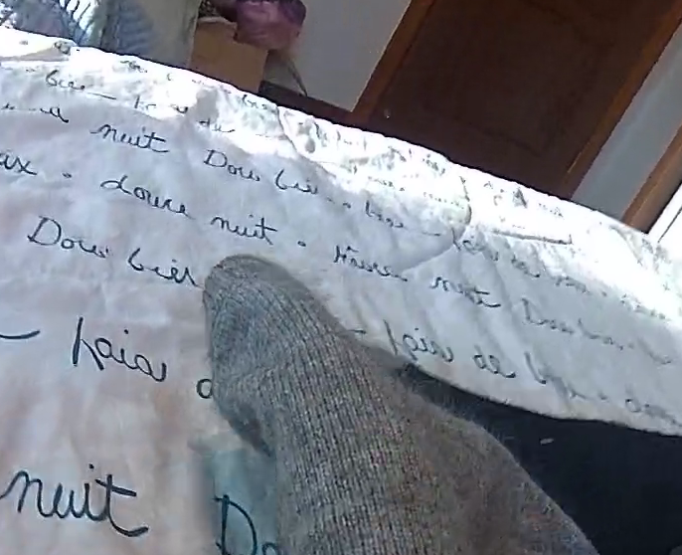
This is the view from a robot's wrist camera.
Answer this for the image: the spot at pixel column 197, row 289 closer to the camera than the spot at pixel column 637, row 24? True or false? True.
Tell me the distance from the viewpoint to the spot at pixel column 39, row 5. (Unit: metres) Leave out the unit. 0.71
Is the spot at pixel column 583, row 91 nearer the camera than the spot at pixel column 512, row 236 is? True or false? False.
Estimate depth: the spot at pixel column 548, row 37. (Unit: metres) Leave out the unit. 2.41
Along the viewing direction, how far away is the spot at pixel column 405, row 53 (metres)? Leave out the unit. 2.36
